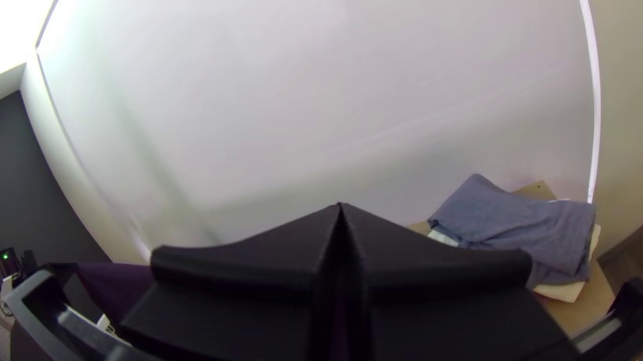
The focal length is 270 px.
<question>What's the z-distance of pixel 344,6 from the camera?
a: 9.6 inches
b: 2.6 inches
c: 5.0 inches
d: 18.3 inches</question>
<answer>d</answer>
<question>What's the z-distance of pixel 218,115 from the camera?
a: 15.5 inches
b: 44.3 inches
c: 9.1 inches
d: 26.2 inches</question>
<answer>d</answer>
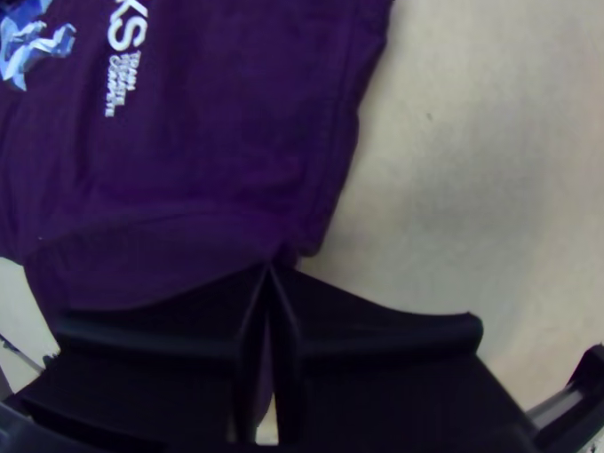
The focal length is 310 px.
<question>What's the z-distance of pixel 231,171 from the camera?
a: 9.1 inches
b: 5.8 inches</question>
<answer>b</answer>
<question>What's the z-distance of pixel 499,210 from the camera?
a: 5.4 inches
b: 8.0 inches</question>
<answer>a</answer>
